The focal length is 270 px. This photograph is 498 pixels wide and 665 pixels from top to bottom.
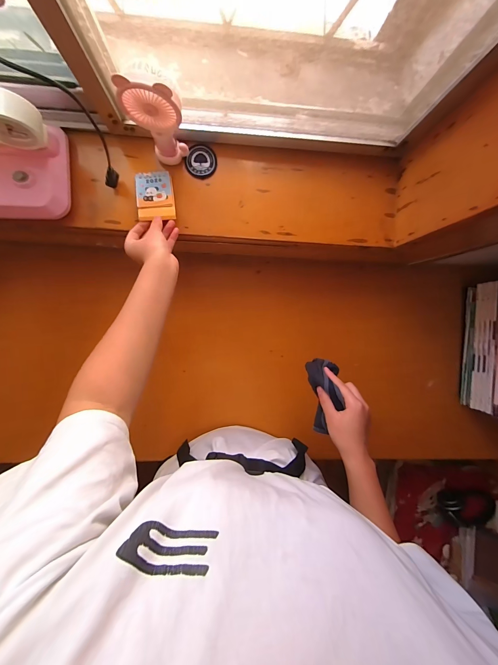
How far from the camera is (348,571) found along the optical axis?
230mm

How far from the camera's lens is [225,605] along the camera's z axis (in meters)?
0.180

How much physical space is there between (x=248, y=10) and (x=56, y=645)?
83.7cm

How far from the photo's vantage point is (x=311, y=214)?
1.775 ft

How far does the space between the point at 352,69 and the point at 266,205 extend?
1.223 ft

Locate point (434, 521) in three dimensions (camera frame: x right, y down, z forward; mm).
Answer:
(671, 682, 989)

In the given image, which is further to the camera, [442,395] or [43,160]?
[442,395]

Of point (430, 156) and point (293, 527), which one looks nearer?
point (293, 527)

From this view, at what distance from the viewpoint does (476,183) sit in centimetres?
36.8

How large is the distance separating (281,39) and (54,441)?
2.553 ft

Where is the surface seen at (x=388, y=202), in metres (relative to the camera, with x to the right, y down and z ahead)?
(0.276, -0.257, 0.540)

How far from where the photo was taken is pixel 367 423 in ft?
1.481

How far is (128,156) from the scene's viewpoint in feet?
1.790

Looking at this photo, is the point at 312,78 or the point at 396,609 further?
the point at 312,78

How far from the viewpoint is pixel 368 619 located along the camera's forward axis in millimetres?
198

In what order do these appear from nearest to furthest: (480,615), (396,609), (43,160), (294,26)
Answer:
(396,609) → (480,615) → (43,160) → (294,26)

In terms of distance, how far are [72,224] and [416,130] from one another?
0.622 m

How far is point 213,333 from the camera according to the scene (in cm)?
66.7

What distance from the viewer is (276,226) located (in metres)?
0.524

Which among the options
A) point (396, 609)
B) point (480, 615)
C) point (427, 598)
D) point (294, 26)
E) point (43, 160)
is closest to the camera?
point (396, 609)

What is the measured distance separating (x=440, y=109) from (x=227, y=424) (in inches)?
28.31

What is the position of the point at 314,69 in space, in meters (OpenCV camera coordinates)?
(0.136, -0.543, 0.565)

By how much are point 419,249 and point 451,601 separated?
748mm
